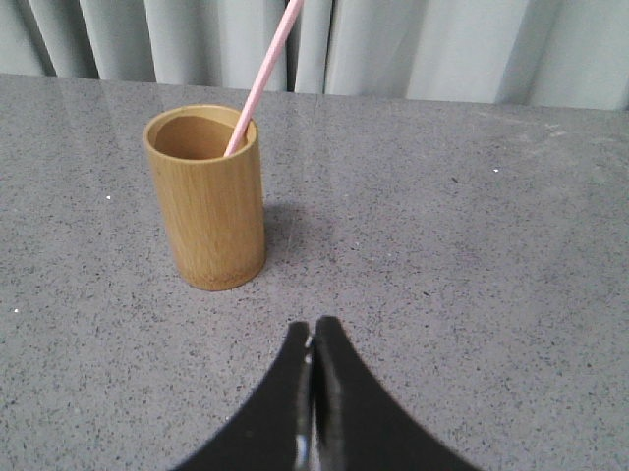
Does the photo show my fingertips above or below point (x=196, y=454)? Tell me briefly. The fingertips appear above point (x=196, y=454) in the photo.
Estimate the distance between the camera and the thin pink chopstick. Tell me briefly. Roughly 34.2 cm from the viewpoint.
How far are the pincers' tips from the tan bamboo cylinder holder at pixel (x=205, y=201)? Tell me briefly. Close to 23.6 cm.
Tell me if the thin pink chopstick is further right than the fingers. No.
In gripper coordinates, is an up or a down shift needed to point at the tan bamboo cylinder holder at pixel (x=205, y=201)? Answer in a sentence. You'd move down.
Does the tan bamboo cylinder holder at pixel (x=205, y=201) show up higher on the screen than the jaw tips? Yes.
